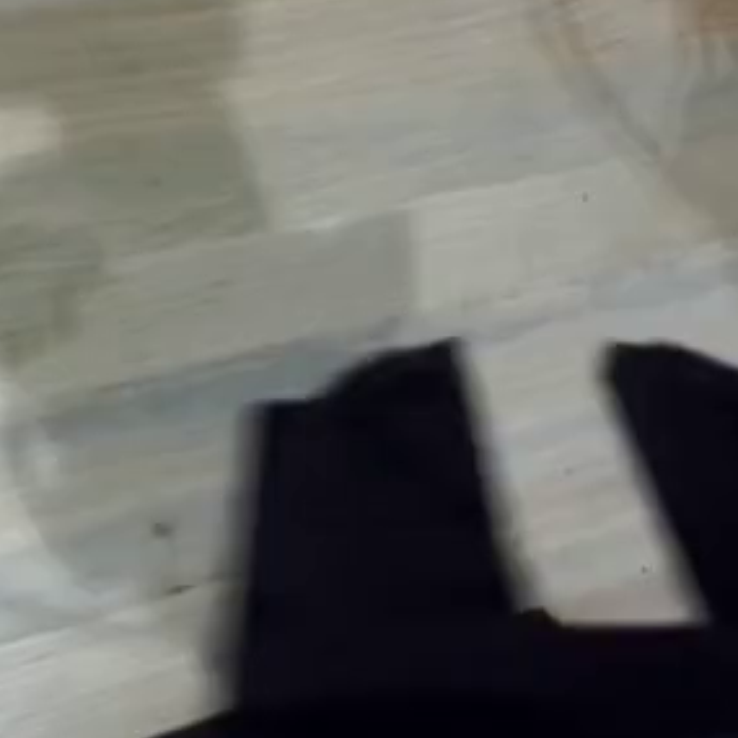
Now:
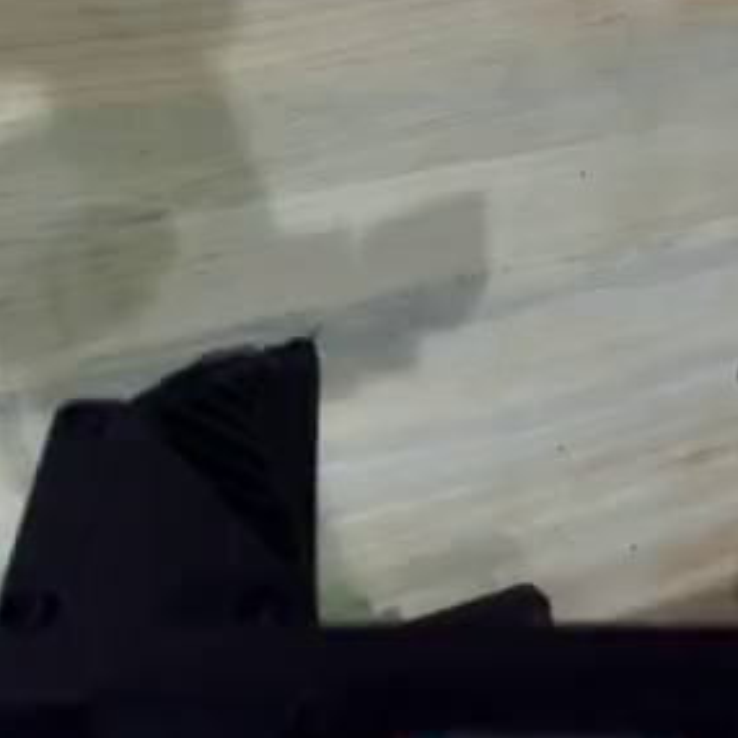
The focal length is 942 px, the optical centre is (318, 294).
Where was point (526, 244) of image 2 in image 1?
[530, 268]
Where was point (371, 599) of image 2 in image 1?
hidden
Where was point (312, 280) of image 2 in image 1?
[318, 307]
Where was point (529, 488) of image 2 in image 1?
[537, 510]
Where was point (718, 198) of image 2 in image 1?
[720, 219]
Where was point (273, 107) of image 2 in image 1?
[277, 137]
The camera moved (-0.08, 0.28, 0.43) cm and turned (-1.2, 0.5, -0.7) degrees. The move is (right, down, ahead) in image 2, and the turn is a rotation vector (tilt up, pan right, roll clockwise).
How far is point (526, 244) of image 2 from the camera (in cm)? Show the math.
In image 1: (530, 268)
Lens distortion: small
Corrected for the turn = (530, 268) rotated by (1.2, -0.5, 0.7) degrees = (522, 251)
Disparity in y = 251 - 244 = 7 px, too small to triangulate
Depth: about 39.5 cm
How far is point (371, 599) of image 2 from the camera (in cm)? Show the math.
In image 1: hidden, so can't triangulate
Depth: about 41.1 cm
